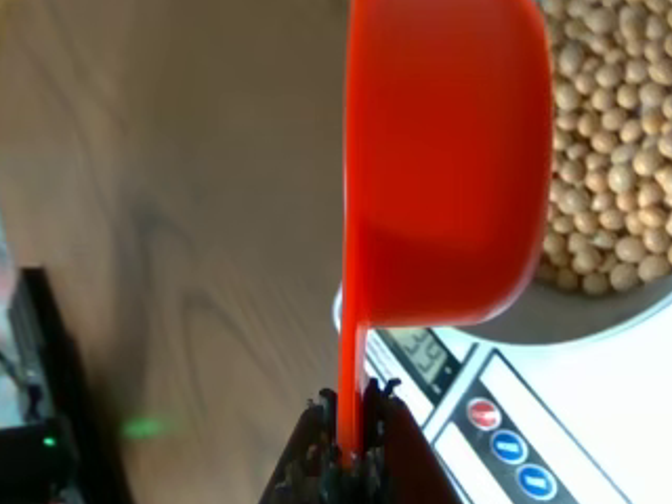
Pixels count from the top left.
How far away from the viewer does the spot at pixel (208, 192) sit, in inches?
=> 17.0
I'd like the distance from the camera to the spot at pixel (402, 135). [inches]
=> 3.5
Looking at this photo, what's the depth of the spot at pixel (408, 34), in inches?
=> 3.6
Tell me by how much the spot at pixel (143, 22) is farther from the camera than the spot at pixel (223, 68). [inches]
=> 3.6
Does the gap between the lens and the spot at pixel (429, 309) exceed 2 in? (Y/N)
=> Y
